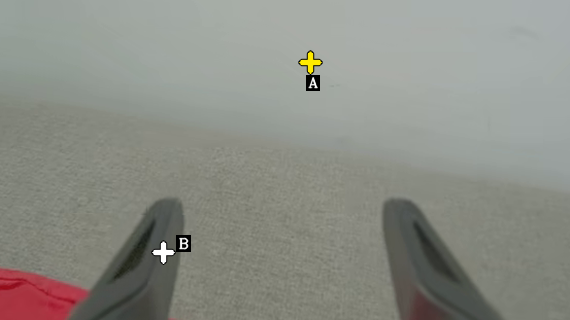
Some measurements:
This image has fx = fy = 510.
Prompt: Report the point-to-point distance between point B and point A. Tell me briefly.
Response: Roughly 464 mm.

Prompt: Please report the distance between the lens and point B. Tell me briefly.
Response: Roughly 93 mm.

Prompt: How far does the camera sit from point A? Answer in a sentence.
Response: I'd estimate 539 mm.

